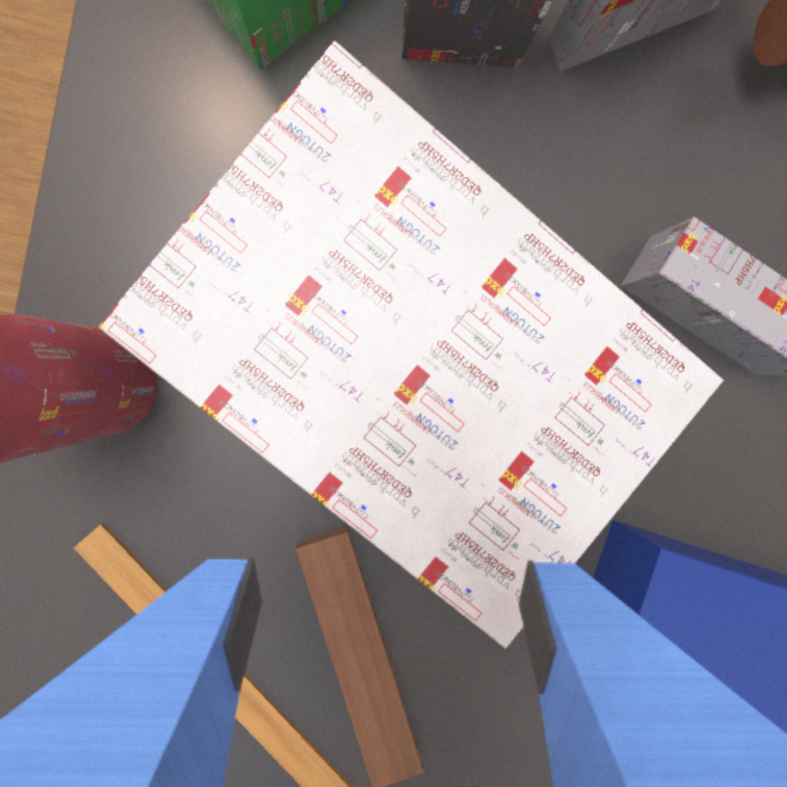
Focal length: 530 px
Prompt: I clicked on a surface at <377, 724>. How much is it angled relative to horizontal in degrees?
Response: 0

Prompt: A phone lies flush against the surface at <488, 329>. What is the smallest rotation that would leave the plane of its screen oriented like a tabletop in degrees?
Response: 0

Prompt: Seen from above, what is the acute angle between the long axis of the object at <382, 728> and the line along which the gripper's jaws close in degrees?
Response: 72

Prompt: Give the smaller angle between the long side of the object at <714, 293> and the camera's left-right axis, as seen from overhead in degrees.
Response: 32

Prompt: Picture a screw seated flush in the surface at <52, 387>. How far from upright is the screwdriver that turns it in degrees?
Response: 90

